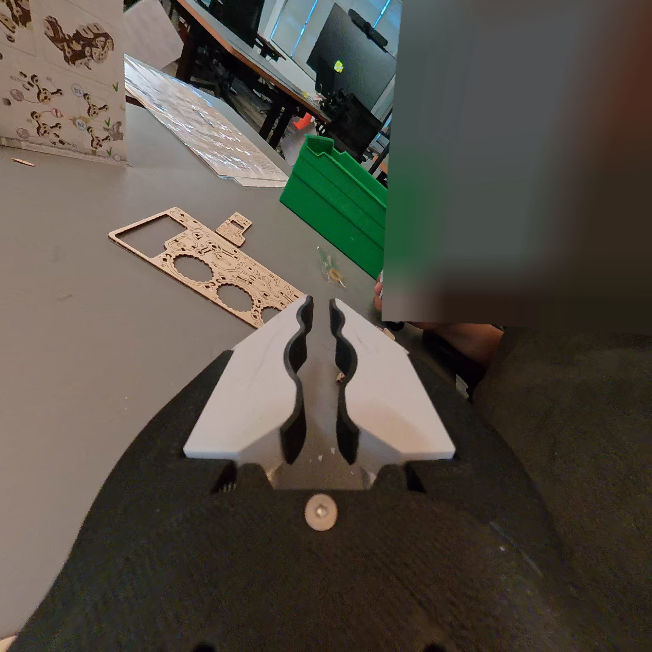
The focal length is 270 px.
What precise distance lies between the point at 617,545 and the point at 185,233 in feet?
1.32

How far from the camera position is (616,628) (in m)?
0.16

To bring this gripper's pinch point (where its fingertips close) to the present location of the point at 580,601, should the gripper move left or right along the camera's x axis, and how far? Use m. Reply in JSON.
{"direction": "right", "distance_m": 0.041}

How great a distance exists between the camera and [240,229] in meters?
0.32

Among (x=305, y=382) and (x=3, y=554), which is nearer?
(x=3, y=554)

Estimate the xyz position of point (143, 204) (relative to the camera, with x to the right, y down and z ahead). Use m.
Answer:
(-0.164, -0.109, 0.246)

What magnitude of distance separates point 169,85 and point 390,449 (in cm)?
68.0

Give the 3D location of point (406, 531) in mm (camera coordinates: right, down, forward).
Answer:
(14, 36, 48)

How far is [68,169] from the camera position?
220 millimetres

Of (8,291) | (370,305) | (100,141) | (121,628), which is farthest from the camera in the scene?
(370,305)

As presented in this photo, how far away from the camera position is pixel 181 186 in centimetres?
30.2

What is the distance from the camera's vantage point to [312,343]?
0.27 metres

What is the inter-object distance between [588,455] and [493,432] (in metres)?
0.24

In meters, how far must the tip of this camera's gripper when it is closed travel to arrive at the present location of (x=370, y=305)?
0.27

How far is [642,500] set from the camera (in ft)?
0.60

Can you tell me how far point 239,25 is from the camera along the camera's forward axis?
106.21 inches

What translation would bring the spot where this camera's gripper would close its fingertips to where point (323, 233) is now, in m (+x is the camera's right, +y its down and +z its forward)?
(-0.005, -0.143, 0.312)

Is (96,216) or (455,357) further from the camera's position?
(455,357)

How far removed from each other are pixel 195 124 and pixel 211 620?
0.57 metres

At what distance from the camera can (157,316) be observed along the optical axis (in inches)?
7.27

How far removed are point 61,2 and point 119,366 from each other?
25.6 cm

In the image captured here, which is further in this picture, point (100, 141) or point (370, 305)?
point (370, 305)

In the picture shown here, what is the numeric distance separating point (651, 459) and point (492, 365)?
168 mm

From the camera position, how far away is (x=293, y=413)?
73 millimetres

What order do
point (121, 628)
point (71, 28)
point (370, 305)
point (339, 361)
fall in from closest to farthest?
point (121, 628) → point (339, 361) → point (71, 28) → point (370, 305)

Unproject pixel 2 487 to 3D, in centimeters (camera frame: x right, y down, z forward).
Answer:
(-12.0, 6.0, 10.1)

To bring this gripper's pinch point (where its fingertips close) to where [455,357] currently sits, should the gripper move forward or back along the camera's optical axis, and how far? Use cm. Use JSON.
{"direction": "forward", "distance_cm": 27.7}
